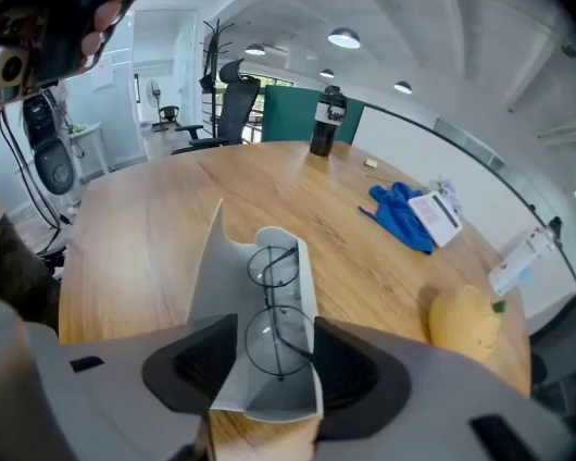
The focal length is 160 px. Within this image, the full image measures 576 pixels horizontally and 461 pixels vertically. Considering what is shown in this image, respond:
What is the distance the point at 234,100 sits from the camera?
98.8 cm

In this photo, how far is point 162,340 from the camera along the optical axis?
0.179ft

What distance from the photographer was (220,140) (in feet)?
2.864

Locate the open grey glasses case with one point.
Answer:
[215,284]

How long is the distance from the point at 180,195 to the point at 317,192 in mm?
253

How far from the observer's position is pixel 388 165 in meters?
0.642

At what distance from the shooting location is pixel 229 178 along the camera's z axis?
303 millimetres

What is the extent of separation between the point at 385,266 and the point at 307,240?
0.392 ft

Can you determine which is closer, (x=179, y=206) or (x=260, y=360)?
(x=260, y=360)

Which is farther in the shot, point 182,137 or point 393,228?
point 182,137

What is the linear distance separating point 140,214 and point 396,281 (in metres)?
0.381

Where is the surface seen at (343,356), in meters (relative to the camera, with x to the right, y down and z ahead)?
(0.031, 0.066, 0.072)

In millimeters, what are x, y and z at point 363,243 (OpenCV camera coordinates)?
(116, 18, 241)

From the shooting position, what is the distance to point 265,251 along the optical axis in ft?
0.614

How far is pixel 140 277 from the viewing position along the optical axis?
131 mm

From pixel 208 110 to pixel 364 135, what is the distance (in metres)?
2.815

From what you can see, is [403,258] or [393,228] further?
[393,228]

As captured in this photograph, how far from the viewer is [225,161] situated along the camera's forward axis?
0.359 meters
